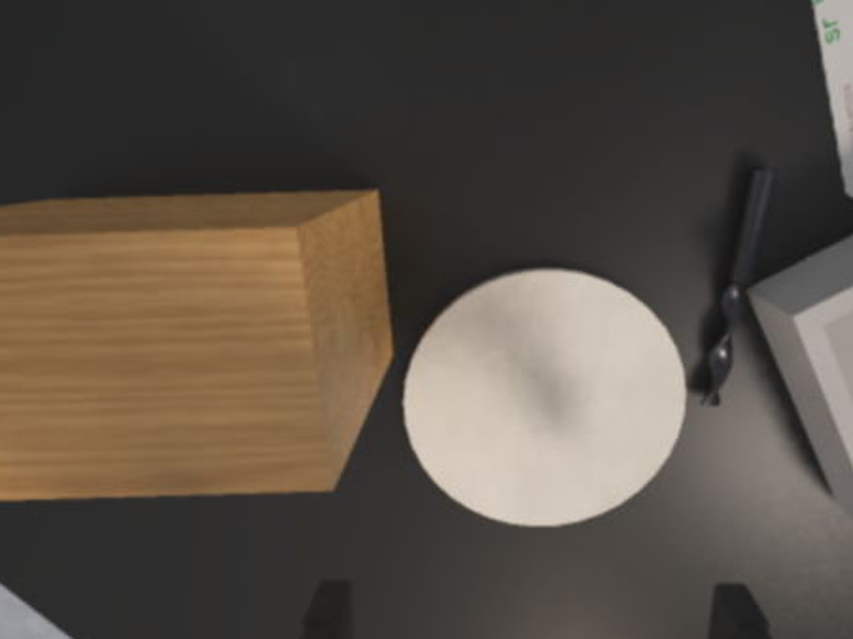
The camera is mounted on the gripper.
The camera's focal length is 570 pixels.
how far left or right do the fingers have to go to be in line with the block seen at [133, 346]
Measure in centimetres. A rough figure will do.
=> Around 8 cm to the left.
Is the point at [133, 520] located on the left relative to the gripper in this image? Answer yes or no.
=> yes
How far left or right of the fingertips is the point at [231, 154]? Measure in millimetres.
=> Estimate: 89 mm to the left.
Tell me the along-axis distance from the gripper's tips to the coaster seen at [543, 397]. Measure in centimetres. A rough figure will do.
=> The coaster seen at [543, 397]: 5 cm.
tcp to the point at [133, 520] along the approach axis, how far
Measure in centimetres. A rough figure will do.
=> 6 cm or so.
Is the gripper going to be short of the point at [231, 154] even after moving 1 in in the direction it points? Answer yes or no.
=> yes
